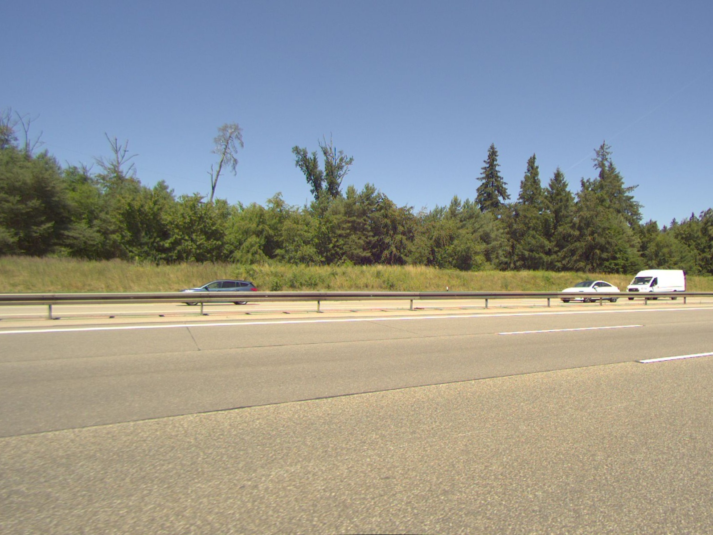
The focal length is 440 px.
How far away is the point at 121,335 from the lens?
31.1 feet

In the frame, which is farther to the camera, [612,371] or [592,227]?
[592,227]

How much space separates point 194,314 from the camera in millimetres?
13665

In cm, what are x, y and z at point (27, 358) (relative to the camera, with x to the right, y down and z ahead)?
(-507, 135, 717)

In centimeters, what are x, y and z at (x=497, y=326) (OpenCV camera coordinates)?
(383, 154, 1171)

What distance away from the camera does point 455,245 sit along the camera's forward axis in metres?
63.8

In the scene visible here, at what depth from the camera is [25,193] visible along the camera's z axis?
44804mm

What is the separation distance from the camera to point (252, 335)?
9.64 metres

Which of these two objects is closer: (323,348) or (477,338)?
(323,348)

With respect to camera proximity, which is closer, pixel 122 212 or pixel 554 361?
pixel 554 361

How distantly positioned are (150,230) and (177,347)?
41.2 m

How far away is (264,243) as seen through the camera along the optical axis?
59.5 m

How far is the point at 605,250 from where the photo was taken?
74163 millimetres

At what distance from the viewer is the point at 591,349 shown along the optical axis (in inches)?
327

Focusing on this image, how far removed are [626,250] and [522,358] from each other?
81436 mm

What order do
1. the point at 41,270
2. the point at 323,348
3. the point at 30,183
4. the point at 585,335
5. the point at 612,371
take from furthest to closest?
the point at 30,183, the point at 41,270, the point at 585,335, the point at 323,348, the point at 612,371

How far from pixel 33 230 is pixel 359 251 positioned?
33593 millimetres

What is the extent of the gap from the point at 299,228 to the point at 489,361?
5058 cm

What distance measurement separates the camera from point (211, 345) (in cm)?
831

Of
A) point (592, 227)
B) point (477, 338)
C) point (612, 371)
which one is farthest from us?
point (592, 227)

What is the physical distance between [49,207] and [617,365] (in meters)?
55.1

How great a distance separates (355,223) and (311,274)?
2084 cm

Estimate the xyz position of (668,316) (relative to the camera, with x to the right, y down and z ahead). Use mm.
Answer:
(11331, 1693, 15169)
